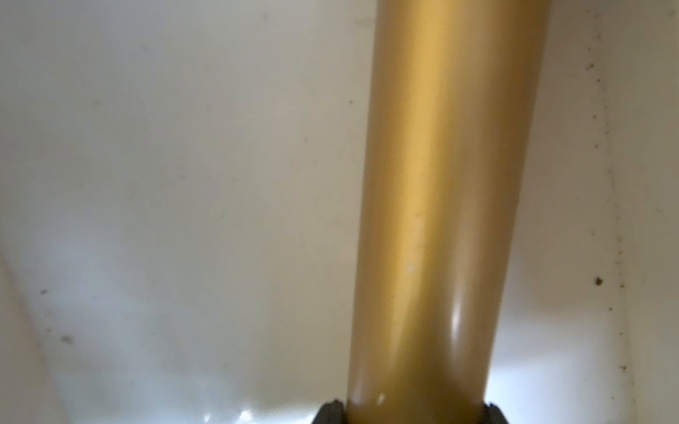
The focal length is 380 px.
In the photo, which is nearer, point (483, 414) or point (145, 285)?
point (483, 414)

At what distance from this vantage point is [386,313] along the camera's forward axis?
7.5 centimetres

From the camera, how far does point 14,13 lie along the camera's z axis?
0.11 meters

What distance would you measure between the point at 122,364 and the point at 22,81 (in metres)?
0.07

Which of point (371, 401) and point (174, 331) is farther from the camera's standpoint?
point (174, 331)

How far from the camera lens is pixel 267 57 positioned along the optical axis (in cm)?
11.1

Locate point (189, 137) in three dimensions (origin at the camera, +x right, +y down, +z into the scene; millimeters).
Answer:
(-40, -19, 113)

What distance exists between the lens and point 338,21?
0.11 meters

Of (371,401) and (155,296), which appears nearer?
(371,401)

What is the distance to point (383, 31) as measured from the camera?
70 mm

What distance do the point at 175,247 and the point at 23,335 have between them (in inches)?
1.74

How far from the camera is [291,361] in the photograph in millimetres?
125

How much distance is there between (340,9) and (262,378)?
0.352ft

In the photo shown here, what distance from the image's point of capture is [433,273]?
0.226 ft

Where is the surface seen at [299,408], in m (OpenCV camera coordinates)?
(-0.012, 0.060, 0.127)

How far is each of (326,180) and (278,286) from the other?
3.4 cm

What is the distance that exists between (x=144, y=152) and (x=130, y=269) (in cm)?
3.1

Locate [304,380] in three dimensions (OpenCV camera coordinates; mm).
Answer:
(-10, 51, 126)

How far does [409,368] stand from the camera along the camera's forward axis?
0.07m

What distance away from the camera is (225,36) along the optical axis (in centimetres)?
10.9
